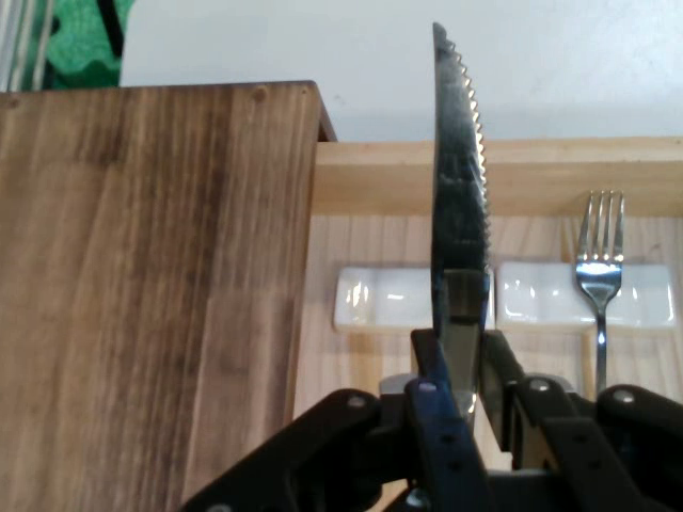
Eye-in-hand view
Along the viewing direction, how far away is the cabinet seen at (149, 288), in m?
roughly 0.360 meters
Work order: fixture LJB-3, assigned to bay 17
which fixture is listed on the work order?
LJB-3
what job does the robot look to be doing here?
It seems to be placing or picking up cutlery at the white rests.
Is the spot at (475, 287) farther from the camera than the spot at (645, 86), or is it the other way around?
the spot at (645, 86)
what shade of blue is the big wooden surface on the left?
Not blue, it's brown.
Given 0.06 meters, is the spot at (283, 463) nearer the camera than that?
nope
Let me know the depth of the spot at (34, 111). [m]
roughly 0.411 meters
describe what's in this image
A black gripper holds a serrated knife upright over a light wood tray or drawer with white glossy rests and a silver fork, next to a brown wooden box.
